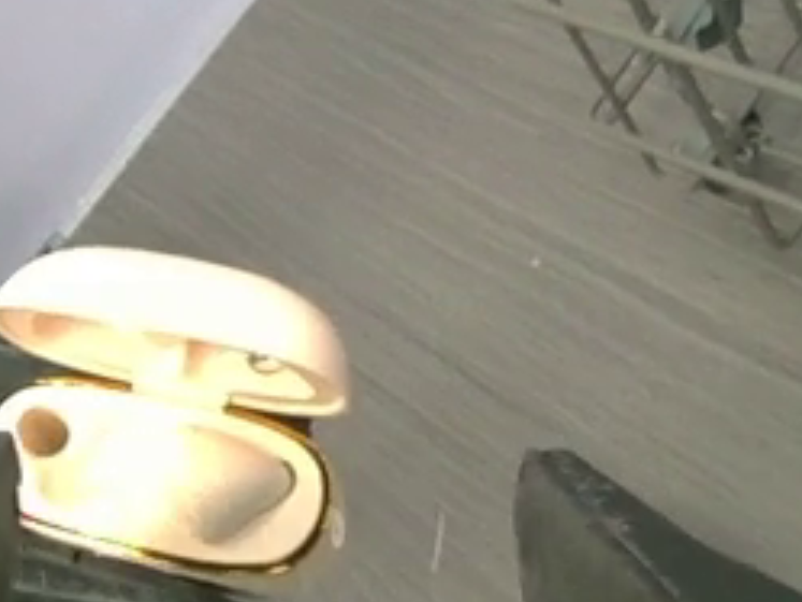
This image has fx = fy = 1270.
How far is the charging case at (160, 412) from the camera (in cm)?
16.8
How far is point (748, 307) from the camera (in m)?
0.461
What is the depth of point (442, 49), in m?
0.604
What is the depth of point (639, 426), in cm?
46.5
